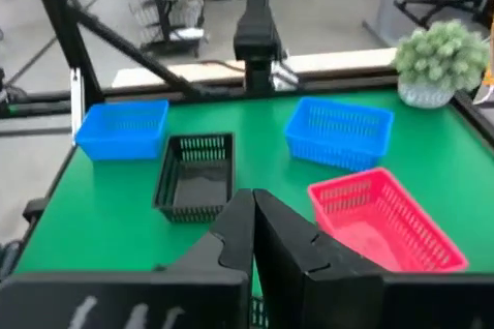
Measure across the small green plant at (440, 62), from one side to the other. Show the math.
True span ≈ 10.4 cm
Edges: (437, 85), (446, 22)
Span in pixels = √((446 - 437)² + (85 - 22)²) = 64 px
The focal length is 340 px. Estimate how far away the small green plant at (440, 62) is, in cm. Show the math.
Depth = focal length · true span / span in pixels = 340 · 10.4 / 64 = 55.2 cm
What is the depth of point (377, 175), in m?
0.440
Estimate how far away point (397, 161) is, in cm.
52.0
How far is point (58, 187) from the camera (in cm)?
55.4
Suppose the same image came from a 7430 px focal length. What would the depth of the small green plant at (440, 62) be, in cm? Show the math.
Depth = focal length · true span / span in pixels = 7430 · 10.4 / 64 = 1207.4 cm
